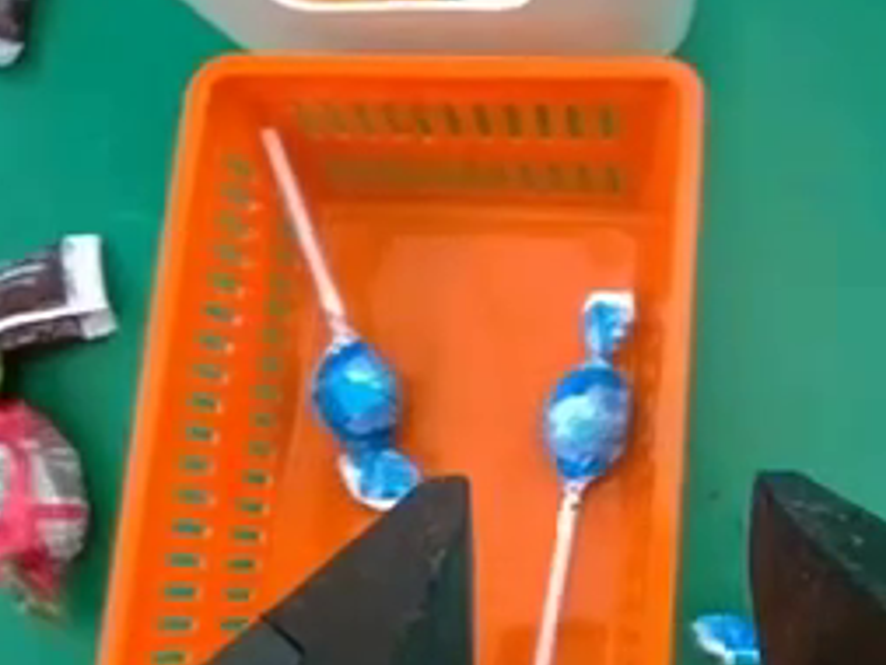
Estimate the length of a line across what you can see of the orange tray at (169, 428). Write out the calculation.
Physical size ≈ 11.5 cm
Edges: (141, 365), (687, 459)
Apparent size = √((687 - 141)² + (459 - 365)²) = 554 px
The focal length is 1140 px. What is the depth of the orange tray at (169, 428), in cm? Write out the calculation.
Depth = focal length · physical size / apparent size = 1140 · 11.5 / 554 = 23.7 cm
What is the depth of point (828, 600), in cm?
8.6
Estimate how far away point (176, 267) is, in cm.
24.5
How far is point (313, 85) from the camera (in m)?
0.254
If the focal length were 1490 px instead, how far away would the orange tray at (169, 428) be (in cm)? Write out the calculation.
Depth = focal length · physical size / apparent size = 1490 · 11.5 / 554 = 30.9 cm
